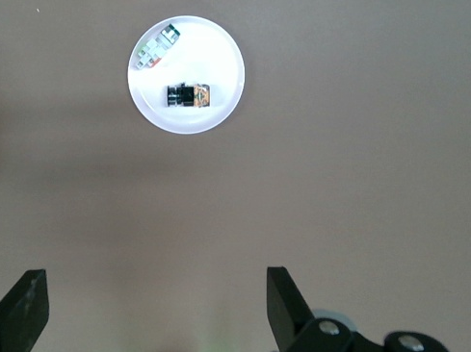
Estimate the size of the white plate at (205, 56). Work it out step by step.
True size ~ 18.3 cm
Opposite edges: (185, 16), (185, 133)
Size in the image = 133 - 16 = 117 px
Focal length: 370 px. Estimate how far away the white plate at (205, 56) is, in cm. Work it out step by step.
Distance = focal length * true size / size in the image = 370 * 18.3 / 117 = 57.9 cm
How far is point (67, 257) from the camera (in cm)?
68.4
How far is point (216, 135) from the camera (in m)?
0.62
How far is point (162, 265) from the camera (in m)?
0.68
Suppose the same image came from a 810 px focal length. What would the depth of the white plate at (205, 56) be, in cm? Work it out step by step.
Distance = focal length * true size / size in the image = 810 * 18.3 / 117 = 126.7 cm
